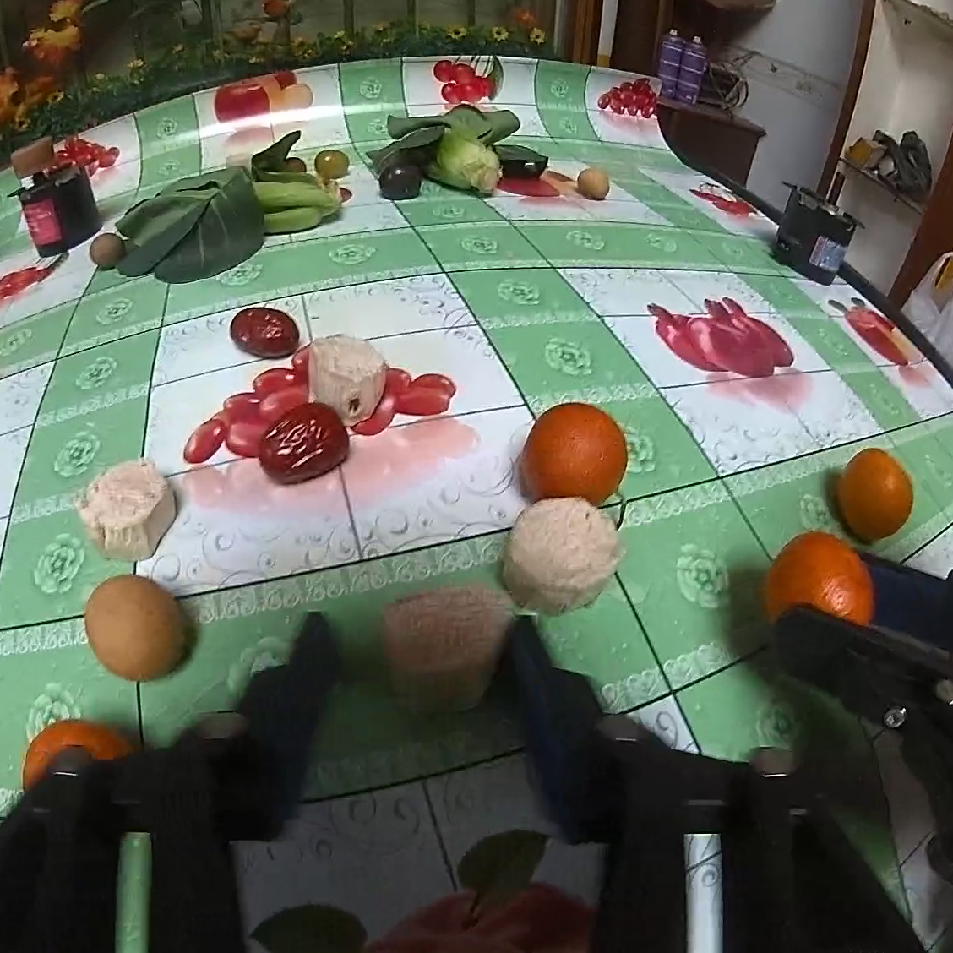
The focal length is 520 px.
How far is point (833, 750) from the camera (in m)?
0.102
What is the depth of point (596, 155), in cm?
39.3
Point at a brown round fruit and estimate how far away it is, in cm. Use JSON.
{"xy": [135, 625], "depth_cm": 10.8}
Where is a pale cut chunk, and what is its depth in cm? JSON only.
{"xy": [442, 648], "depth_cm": 10.9}
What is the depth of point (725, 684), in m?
0.119
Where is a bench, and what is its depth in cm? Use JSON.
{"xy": [509, 291], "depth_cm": 22.4}
